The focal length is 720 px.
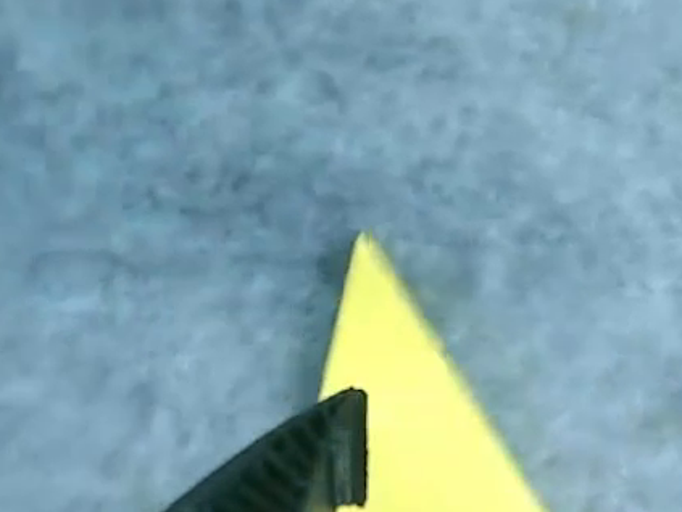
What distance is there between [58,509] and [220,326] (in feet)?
0.166

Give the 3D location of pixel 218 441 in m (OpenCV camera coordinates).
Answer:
(-0.025, 0.038, 0.151)

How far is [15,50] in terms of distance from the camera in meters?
0.139

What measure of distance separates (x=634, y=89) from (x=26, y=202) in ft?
0.388

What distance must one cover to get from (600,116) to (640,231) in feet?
0.081

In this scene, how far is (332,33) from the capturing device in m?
0.138

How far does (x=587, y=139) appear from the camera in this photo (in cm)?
14.2

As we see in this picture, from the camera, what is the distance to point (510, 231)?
144mm

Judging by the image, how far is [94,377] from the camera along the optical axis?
14.9 centimetres

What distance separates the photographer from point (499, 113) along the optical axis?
5.54 inches

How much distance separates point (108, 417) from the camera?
0.493 ft

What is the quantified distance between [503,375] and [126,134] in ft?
0.288

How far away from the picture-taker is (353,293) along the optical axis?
0.472 feet

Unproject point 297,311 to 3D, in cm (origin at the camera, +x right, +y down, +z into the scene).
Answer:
(-0.9, 1.1, 14.7)

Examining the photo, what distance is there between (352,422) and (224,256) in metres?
0.047

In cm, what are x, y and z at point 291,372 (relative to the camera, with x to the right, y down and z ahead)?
(-1.0, 2.4, 14.9)

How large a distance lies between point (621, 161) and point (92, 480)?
125 mm

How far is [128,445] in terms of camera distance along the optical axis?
0.151 m
